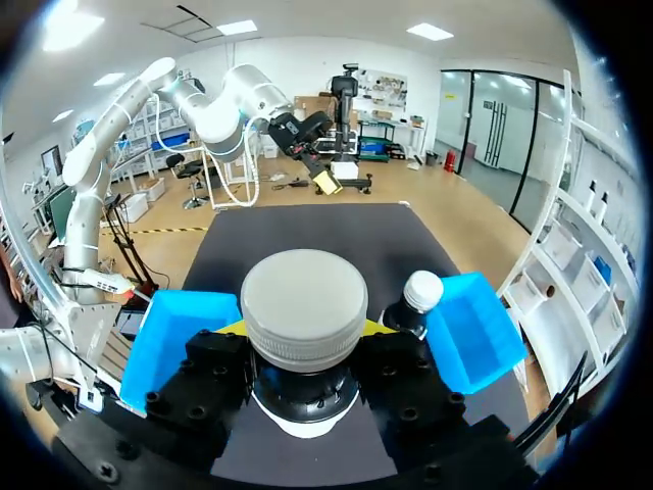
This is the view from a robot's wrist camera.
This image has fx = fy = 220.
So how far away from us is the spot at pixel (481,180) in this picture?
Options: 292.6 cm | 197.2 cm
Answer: 292.6 cm
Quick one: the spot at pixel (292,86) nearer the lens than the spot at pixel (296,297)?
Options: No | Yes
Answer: No
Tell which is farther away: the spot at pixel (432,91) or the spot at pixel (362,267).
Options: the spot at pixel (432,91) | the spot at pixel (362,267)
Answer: the spot at pixel (432,91)
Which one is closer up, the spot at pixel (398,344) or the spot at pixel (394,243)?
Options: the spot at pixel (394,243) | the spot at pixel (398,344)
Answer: the spot at pixel (398,344)
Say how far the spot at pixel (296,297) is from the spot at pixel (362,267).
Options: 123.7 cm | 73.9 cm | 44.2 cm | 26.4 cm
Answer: 44.2 cm
